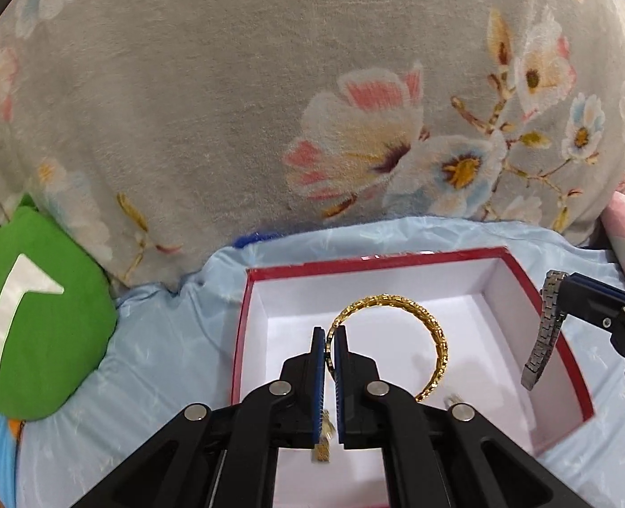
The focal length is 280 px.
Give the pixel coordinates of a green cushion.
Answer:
(29,330)

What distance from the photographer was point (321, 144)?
308 millimetres

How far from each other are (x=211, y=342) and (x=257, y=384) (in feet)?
0.314

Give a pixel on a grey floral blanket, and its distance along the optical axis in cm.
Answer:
(329, 105), 27.3 cm

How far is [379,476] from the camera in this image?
192 millimetres

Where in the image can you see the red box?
(527, 279)

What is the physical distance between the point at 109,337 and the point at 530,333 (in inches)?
23.44

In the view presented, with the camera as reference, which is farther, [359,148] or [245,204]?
[245,204]

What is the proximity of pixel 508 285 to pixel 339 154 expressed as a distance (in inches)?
10.87

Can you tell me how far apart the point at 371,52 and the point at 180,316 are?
398 mm

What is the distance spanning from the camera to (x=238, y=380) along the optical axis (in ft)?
0.684

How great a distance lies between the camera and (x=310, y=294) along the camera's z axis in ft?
1.073

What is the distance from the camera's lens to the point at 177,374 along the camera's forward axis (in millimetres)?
289

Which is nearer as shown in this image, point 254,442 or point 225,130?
point 254,442

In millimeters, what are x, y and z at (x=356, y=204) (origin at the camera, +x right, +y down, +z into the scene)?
(63, -71, 388)

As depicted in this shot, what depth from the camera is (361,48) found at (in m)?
0.224

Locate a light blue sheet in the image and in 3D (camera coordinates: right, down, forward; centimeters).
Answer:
[164,353], at (-19.9, 12.9, 31.0)

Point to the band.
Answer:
(543, 330)

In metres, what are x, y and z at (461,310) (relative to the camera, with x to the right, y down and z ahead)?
(0.204, 0.076, 0.333)

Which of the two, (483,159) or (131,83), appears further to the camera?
(483,159)

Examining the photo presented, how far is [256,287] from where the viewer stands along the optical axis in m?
0.312

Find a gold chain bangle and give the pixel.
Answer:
(438, 343)

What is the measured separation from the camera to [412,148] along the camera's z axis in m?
0.328
